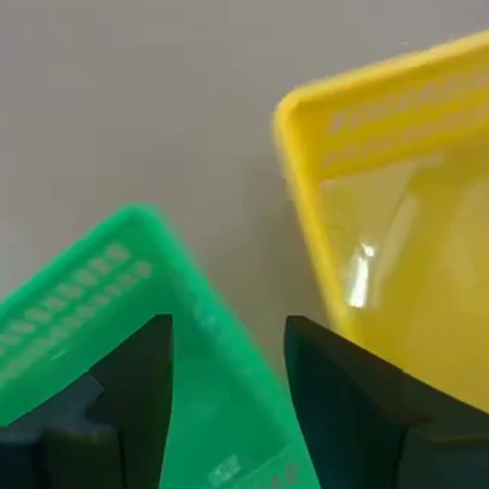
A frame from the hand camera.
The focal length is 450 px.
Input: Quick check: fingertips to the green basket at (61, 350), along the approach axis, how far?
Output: ~0.072 meters
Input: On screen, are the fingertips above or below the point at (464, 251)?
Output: Below
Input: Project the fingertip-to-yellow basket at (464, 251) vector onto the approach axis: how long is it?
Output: ~0.079 meters
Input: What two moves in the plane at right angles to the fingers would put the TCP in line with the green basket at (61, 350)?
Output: Left 0.065 meters; down 0.049 meters
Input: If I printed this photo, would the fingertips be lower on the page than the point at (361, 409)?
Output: No
